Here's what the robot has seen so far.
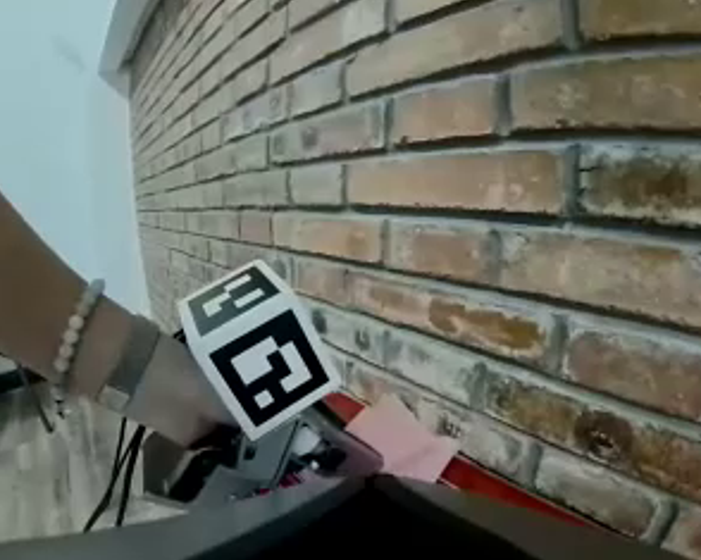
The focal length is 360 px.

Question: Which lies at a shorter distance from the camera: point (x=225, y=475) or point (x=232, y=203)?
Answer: Point (x=225, y=475)

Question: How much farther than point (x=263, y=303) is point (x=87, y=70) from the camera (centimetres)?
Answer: Around 116.8 centimetres

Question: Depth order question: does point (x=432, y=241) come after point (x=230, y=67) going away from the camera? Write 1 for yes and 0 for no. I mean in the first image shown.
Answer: 0

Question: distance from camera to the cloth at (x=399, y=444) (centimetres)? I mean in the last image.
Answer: Around 29.2 centimetres

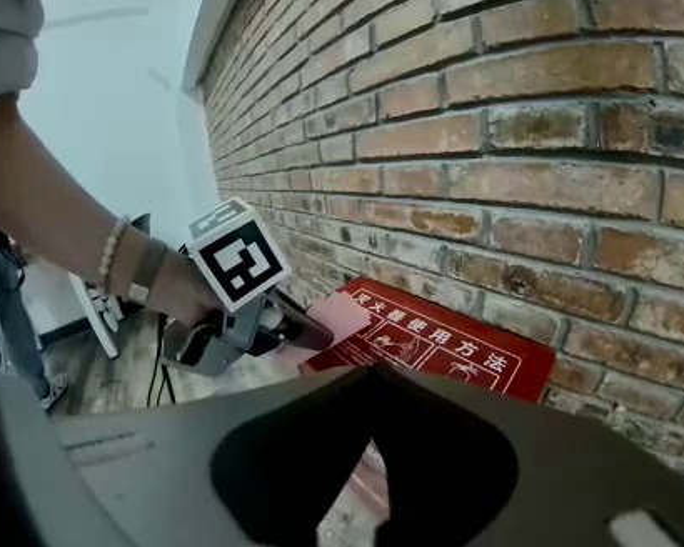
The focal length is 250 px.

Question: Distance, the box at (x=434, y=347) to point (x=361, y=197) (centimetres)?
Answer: Around 29.9 centimetres

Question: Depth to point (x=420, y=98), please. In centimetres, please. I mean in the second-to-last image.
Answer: Around 30.6 centimetres

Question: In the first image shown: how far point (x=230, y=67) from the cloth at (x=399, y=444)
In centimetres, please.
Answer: Around 66.5 centimetres

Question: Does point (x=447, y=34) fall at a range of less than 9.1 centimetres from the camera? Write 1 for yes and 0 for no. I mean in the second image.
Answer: 0

